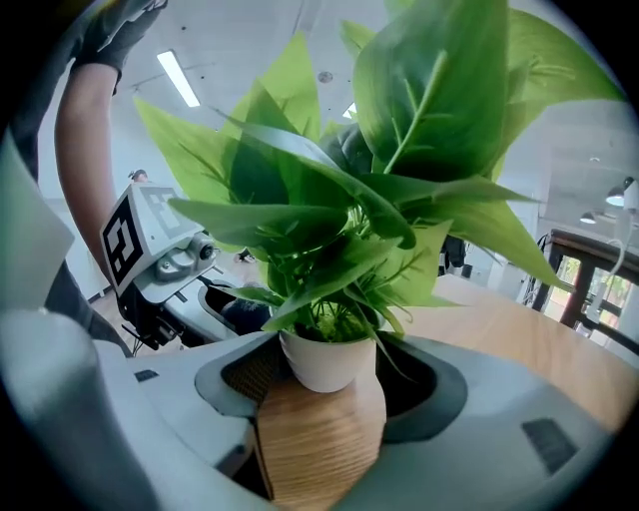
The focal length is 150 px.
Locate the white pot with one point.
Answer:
[326,364]

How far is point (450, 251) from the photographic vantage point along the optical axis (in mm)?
1397
